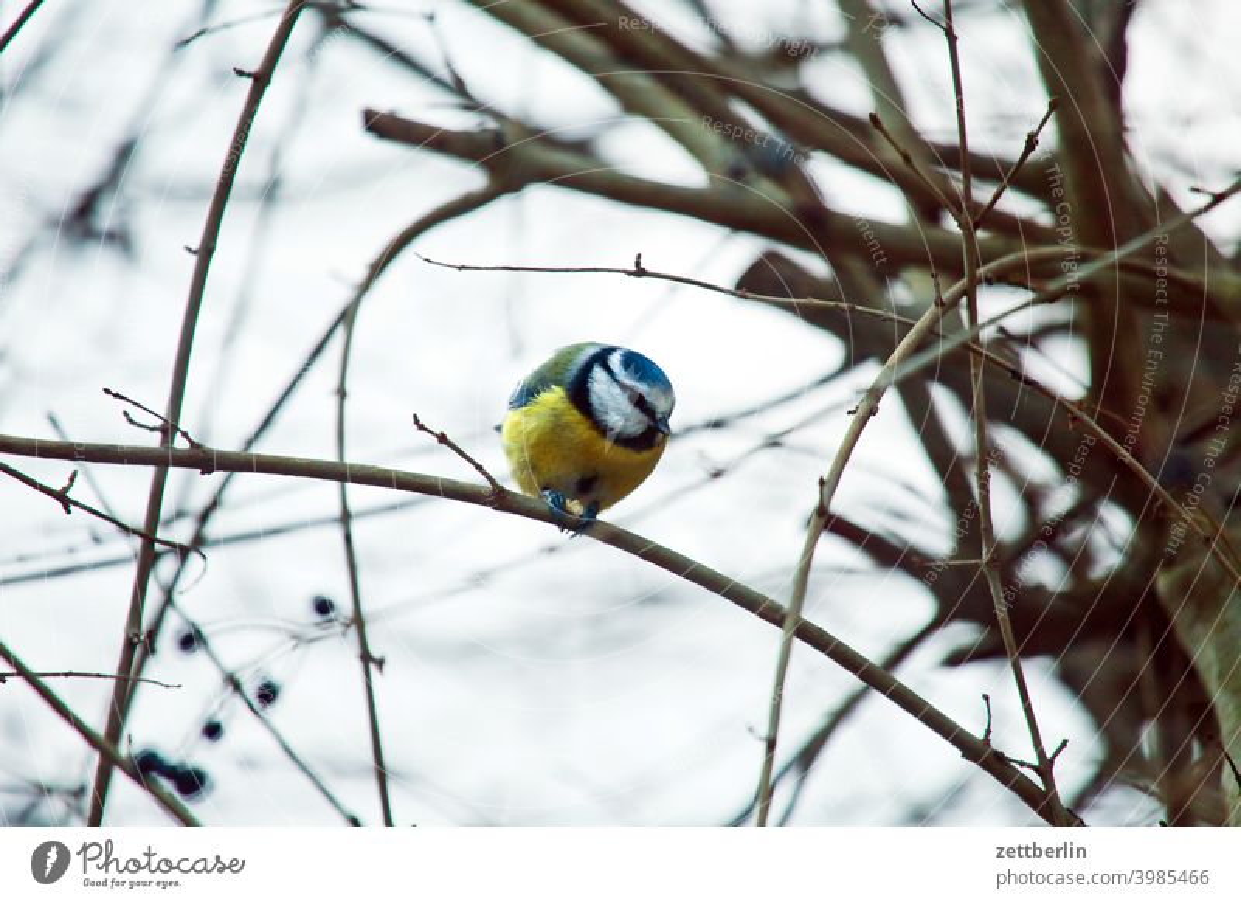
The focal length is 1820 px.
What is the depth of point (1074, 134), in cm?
62.9
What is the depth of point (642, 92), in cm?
65.8
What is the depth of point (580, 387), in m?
0.661
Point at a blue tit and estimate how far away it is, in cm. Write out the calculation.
Position in the image: (587, 427)
Endpoints: (532, 495), (646, 357)
Size in pixels = sqrt((646 - 532)^2 + (495 - 357)^2) = 179 px
Physical size: about 6.5 cm
Depth = focal length * physical size / size in pixels = 1820 * 6.5 / 179 = 66.1 cm
